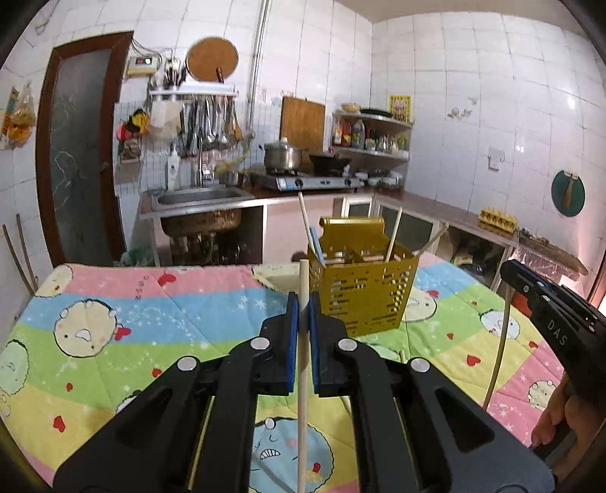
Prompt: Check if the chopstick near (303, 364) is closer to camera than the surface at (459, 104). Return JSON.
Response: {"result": true}

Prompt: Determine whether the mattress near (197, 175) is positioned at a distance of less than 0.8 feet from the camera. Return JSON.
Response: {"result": null}

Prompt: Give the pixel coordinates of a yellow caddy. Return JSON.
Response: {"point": [365, 292]}

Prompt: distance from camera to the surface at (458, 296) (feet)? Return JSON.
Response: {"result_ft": 1.4}

